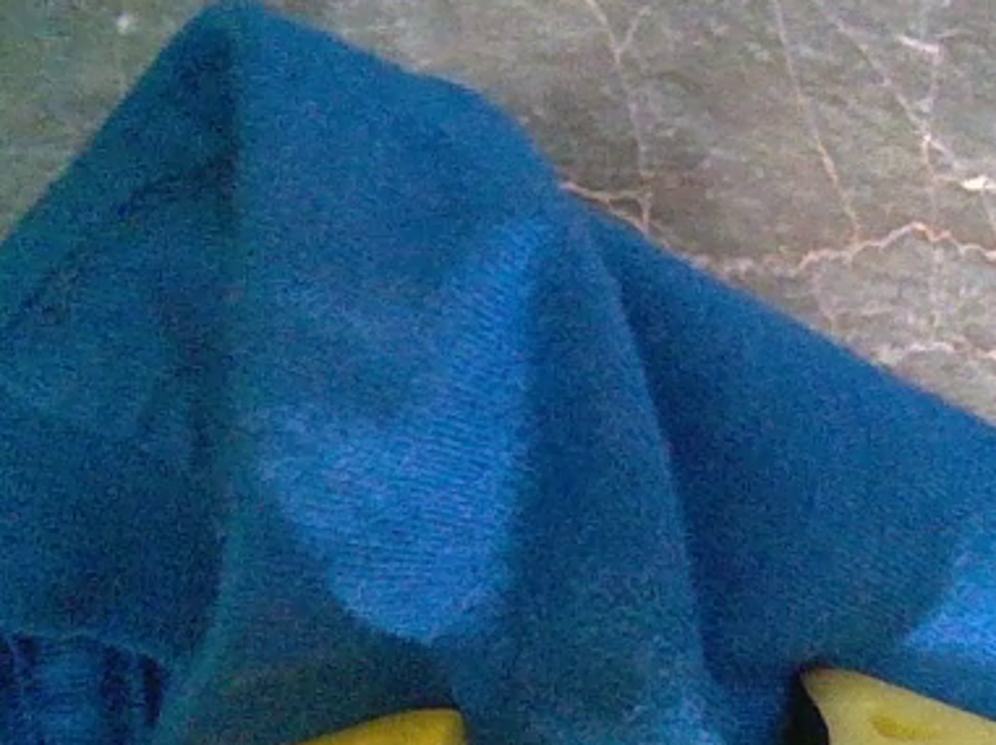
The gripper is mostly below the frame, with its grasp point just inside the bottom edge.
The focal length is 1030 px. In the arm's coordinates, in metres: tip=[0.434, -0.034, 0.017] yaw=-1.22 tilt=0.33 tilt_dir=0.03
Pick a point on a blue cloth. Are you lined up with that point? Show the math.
Blue cloth: at (315, 430)
Spot straight below the gripper: (619, 728)
Gap right in the picture: about -0.023 m
Gap up in the picture: about 0.031 m
Picture right, in the arm's axes = (cos(yaw), sin(yaw)) = (cos(-1.22), sin(-1.22)) = (0.344, -0.939)
Picture up, in the arm's axes = (-sin(yaw), cos(yaw)) = (0.939, 0.344)
Move = gap right * picture right + gap up * picture up = -0.023 * (0.344, -0.939) + 0.031 * (0.939, 0.344) = (0.021, 0.032) m
Target = tip + move = (0.434, -0.034) + (0.021, 0.032) = (0.455, -0.002) m
Distance to move = sqrt(0.021^2 + 0.032^2) = 0.038 m
Lined up (within 0.02 m)? 0.038 >= 0.02, so no
